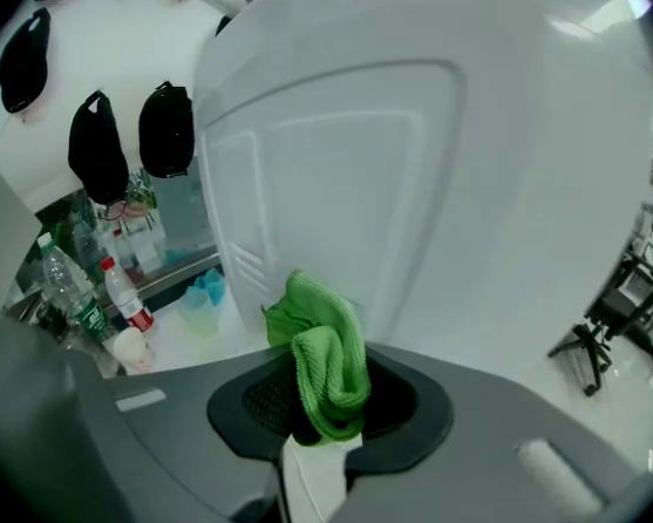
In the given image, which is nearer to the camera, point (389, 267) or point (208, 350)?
point (389, 267)

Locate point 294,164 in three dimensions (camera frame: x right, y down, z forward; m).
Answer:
(-0.015, -0.044, 0.074)

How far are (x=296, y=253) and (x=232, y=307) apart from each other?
1.436 ft

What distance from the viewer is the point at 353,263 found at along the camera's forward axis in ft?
0.26

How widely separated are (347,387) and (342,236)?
0.254ft

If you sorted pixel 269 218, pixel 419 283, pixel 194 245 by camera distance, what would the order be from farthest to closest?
pixel 194 245 > pixel 269 218 > pixel 419 283

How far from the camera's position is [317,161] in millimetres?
66

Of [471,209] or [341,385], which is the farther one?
[341,385]

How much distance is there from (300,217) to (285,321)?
0.07 metres

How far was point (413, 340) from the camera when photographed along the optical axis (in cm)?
7.7

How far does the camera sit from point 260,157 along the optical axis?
8.4 cm

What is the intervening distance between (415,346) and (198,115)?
0.23 metres

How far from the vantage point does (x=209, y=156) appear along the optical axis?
11.6cm

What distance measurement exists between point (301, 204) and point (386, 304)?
2.42 inches

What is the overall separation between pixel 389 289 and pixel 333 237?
3.4 centimetres

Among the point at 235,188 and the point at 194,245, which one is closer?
the point at 235,188

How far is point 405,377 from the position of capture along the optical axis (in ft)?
0.20

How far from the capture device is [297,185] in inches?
3.09

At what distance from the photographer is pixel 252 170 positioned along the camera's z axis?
9.2cm

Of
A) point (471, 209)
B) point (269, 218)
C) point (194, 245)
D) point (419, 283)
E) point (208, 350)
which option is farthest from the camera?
point (194, 245)

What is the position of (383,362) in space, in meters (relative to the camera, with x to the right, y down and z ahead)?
(0.027, 0.049, 0.076)

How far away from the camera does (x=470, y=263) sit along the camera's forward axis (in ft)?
0.16

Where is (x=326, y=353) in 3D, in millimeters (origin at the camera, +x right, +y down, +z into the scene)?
(0, 48, 86)
